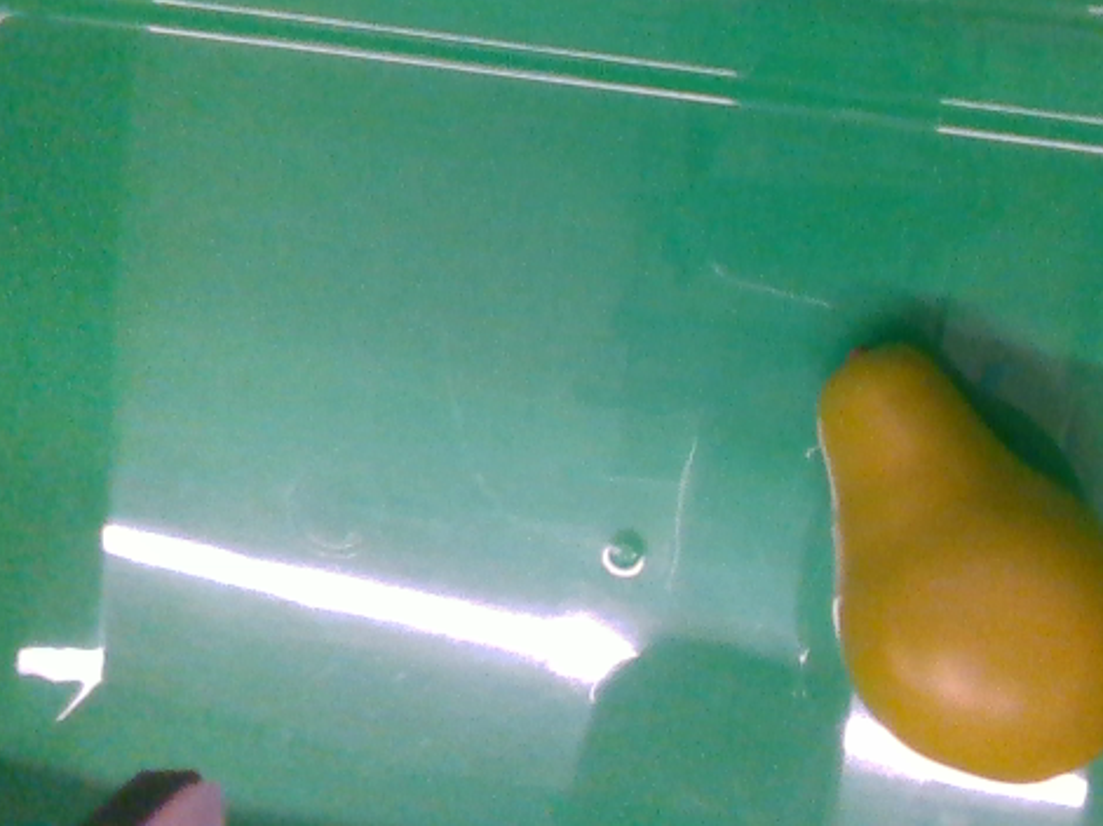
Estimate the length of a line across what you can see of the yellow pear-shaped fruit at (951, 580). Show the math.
True span ≈ 6.1 cm
Opposite edges: (854, 684), (1047, 479)
Span in pixels = √((1047 − 854)² + (684 − 479)²) = 282 px
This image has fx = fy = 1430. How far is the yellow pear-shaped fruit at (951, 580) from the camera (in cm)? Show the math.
Depth = focal length × true span ÷ span in pixels = 1430 × 6.1 ÷ 282 = 30.9 cm
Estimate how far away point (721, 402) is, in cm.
35.3
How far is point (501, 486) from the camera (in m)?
0.361
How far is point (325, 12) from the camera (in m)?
0.345
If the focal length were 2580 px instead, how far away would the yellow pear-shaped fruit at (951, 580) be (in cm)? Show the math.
Depth = focal length × true span ÷ span in pixels = 2580 × 6.1 ÷ 282 = 55.8 cm
